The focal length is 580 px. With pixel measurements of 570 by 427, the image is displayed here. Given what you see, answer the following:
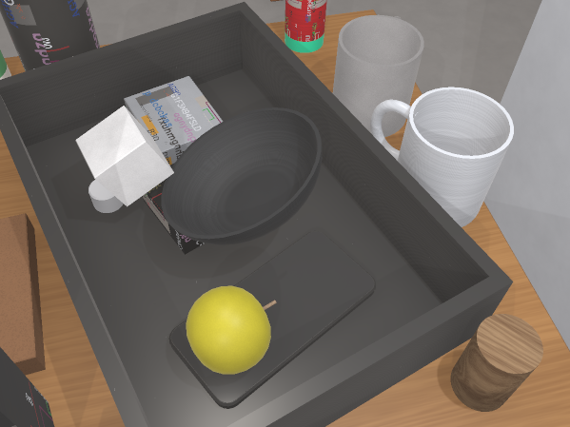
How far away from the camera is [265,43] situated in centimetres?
55.7

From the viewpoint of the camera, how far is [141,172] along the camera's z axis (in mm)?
453

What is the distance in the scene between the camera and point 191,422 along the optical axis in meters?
0.401

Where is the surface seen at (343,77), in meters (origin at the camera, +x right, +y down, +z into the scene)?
(0.054, -0.126, 0.541)

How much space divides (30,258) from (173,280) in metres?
0.115

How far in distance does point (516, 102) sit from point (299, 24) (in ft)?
1.370

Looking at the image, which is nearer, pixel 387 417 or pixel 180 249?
pixel 387 417

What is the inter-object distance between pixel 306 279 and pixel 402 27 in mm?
263

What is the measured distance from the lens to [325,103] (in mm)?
499

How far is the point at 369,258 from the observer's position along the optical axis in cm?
48.7

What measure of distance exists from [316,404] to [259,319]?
6.7 centimetres

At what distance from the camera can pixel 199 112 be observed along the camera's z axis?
1.806ft

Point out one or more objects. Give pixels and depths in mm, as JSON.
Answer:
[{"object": "mug", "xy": [376, 79], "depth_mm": 520}, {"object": "box", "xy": [173, 115], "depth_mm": 548}, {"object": "cylinder", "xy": [103, 198], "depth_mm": 495}]

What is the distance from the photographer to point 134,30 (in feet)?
5.531

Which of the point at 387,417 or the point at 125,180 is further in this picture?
the point at 125,180

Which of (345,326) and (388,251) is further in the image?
(388,251)

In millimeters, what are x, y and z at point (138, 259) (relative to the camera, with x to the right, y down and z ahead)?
(-122, 38, 482)

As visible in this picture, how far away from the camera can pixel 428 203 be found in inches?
16.97
